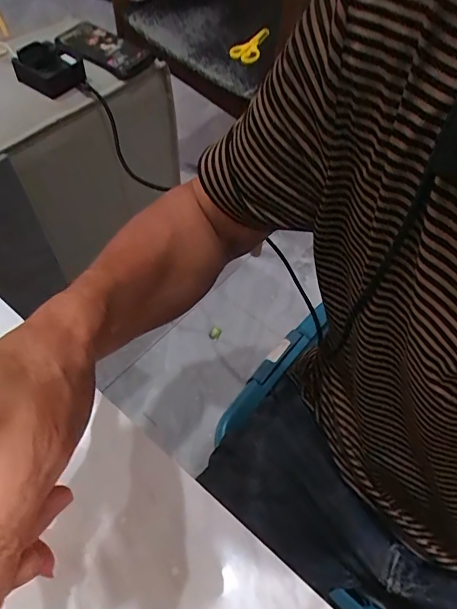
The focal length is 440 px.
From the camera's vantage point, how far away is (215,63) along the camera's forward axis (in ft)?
2.81

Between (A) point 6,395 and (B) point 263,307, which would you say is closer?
(A) point 6,395

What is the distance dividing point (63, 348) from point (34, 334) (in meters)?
0.02

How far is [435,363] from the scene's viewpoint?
25.9cm

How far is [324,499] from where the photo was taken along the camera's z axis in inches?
17.95

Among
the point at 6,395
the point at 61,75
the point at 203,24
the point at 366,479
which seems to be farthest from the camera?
the point at 203,24

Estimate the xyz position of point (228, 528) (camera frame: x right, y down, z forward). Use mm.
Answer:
(0, 146, 288)

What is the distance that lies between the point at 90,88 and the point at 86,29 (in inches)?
4.95

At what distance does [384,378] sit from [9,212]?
1.833ft

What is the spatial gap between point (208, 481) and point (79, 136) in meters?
0.52

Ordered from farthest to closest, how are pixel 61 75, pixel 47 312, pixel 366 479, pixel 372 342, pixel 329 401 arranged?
pixel 61 75
pixel 329 401
pixel 366 479
pixel 372 342
pixel 47 312

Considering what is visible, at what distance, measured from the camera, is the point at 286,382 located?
61.0 cm

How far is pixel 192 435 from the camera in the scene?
92.3 cm

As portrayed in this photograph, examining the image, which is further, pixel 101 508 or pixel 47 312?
pixel 101 508

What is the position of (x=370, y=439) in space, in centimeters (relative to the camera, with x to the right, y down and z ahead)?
(12.5, 11.9, 38.8)

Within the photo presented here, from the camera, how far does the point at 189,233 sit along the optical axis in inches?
14.50

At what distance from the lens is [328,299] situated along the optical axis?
0.38 m

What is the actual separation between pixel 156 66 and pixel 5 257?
0.39 metres

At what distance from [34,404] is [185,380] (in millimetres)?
803

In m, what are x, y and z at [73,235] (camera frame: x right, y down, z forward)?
(-0.281, -0.126, 0.800)

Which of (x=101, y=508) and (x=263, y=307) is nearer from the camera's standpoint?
(x=101, y=508)

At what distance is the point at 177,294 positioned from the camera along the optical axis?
14.03 inches

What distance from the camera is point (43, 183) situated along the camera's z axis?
0.67 m
